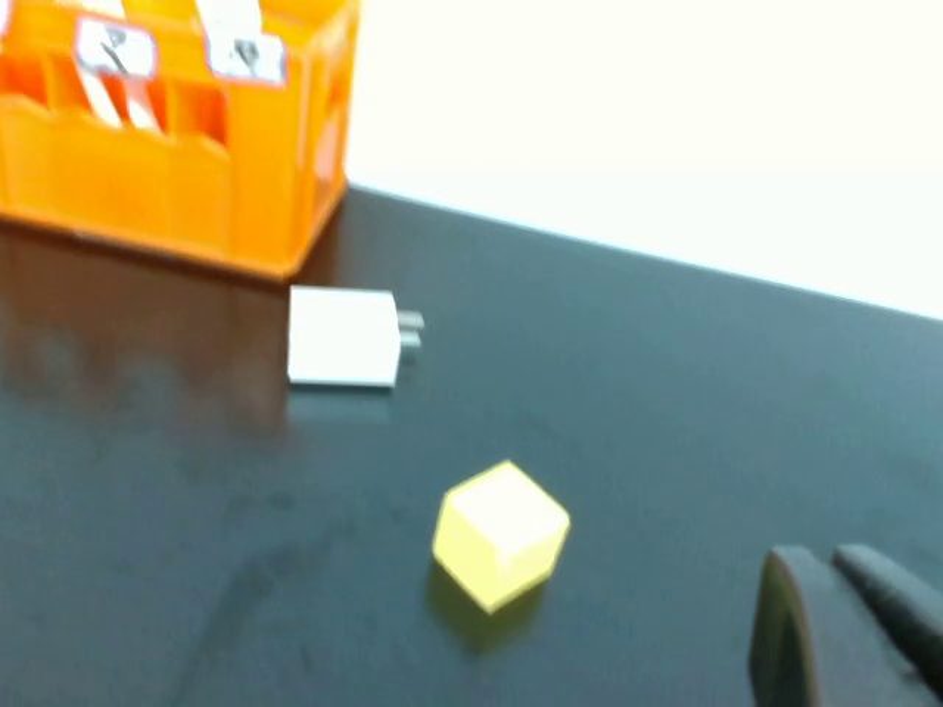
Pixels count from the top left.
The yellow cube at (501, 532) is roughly 0.051 m across.
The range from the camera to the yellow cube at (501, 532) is 0.342 m.
